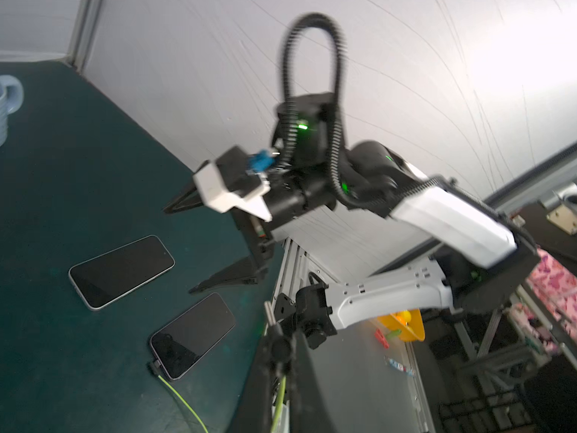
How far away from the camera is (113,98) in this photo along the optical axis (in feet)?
2.16

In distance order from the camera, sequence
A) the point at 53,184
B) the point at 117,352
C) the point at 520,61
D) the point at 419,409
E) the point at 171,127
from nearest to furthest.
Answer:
the point at 117,352
the point at 53,184
the point at 520,61
the point at 171,127
the point at 419,409

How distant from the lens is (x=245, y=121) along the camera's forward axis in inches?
25.15

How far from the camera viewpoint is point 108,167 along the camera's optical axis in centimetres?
49.2

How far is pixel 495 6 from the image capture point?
47.0 cm

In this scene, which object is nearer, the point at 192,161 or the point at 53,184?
the point at 53,184

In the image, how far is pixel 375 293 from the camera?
1.526 ft

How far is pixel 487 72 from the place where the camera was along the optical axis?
0.52 metres

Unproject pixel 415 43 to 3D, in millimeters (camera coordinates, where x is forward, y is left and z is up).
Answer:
(516, -256, 329)

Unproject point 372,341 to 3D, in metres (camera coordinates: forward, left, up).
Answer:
(0.765, -0.243, -0.342)

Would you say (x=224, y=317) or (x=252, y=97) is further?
(x=252, y=97)

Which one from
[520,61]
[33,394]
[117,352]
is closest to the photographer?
[33,394]

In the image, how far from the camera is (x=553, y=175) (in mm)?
576

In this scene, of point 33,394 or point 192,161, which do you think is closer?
point 33,394

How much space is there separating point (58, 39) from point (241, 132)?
1.560 ft

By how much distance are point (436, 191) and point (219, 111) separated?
530 mm

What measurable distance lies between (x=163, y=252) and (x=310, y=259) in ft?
1.49

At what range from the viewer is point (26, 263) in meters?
0.32

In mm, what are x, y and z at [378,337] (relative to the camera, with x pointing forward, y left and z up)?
(804, -273, -348)

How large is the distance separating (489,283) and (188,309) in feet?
1.57

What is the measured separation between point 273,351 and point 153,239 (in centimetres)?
45.5

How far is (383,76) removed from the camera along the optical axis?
1.814ft

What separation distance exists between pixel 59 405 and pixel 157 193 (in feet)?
1.19
